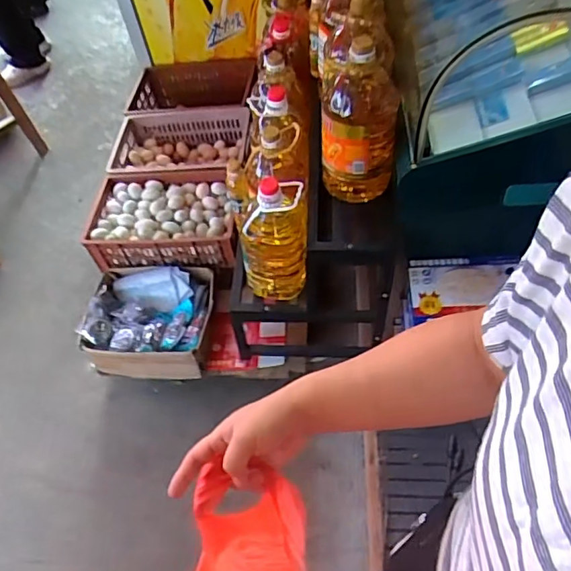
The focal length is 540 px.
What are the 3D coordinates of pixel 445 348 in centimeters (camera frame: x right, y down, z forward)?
(14.0, 5.6, 47.4)

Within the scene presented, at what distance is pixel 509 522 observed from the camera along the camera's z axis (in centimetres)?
28.8

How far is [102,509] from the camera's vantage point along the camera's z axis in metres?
1.400

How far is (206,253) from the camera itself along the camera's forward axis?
157.8 centimetres

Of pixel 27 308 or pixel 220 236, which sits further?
pixel 27 308

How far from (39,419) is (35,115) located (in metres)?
1.486

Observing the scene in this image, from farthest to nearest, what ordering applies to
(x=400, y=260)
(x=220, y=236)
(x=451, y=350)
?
(x=220, y=236), (x=400, y=260), (x=451, y=350)

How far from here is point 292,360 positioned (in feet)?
5.008

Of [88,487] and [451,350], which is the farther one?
[88,487]

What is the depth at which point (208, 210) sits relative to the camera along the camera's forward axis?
166.1 cm

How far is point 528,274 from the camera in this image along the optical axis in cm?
32.6

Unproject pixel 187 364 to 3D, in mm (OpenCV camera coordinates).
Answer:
(-273, 219, 1491)

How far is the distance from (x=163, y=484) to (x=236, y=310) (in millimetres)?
501

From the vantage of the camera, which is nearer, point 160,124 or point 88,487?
point 88,487

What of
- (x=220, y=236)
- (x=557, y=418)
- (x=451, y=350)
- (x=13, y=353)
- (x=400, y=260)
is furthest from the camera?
(x=13, y=353)

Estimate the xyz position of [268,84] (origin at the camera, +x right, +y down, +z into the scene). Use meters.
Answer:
(-0.045, -0.529, 1.422)

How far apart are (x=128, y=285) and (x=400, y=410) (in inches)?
50.07

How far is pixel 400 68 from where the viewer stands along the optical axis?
122.4cm

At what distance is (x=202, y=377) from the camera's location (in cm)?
152.9

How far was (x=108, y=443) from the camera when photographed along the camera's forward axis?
4.758 ft

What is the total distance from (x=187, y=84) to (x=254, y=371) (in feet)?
4.025

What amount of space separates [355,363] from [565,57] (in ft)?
2.879

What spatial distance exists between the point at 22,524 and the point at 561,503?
150.8cm
